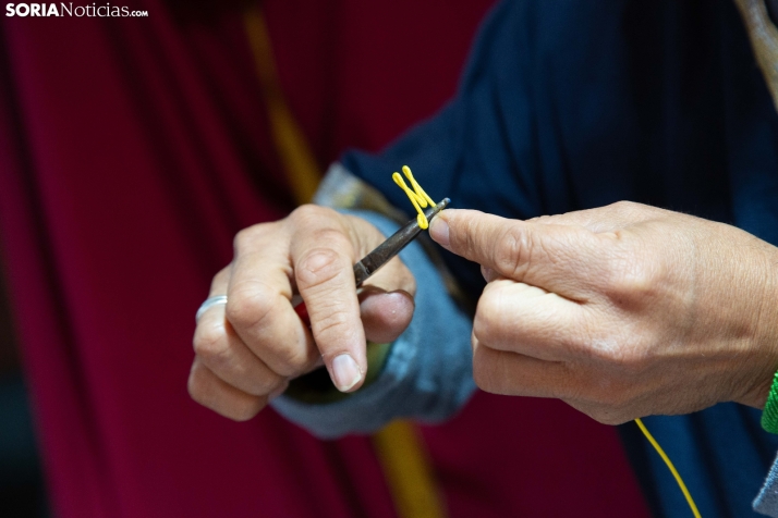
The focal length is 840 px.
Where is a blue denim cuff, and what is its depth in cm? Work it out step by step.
Location: (409, 362)
Edge pixels: (337, 436), (450, 297)
Size in the image = √((450 - 337)² + (436 - 297)²) = 179 px
Physical size ≈ 7.5 cm
Distance from the camera = focal length × physical size / size in the image = 840 × 7.5 / 179 = 35.2 cm
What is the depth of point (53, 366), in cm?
41.6
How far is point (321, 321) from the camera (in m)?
0.276
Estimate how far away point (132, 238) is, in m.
0.428
